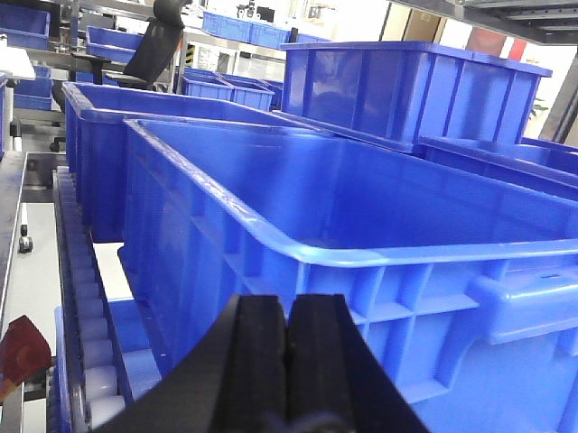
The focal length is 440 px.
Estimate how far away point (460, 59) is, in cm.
74.3
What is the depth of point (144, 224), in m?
0.41
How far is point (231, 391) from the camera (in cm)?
7.9
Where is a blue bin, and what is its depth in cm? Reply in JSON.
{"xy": [374, 92], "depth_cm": 79.0}
